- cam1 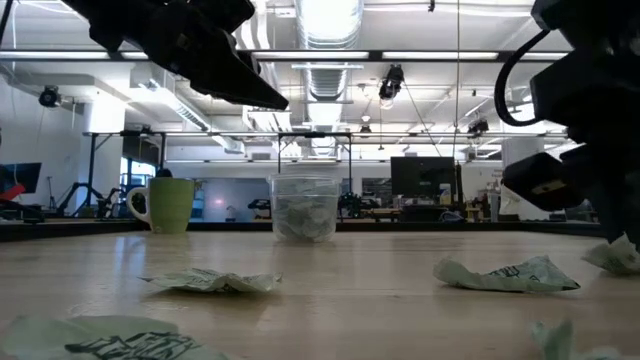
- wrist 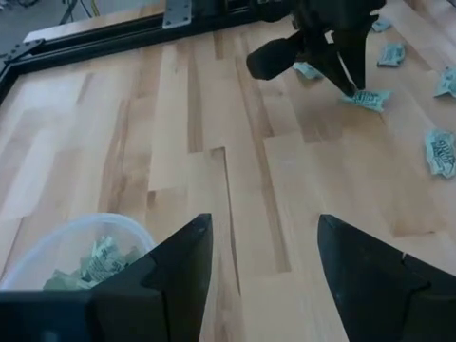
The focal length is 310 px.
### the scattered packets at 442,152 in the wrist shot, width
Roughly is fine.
Approximately 3 centimetres

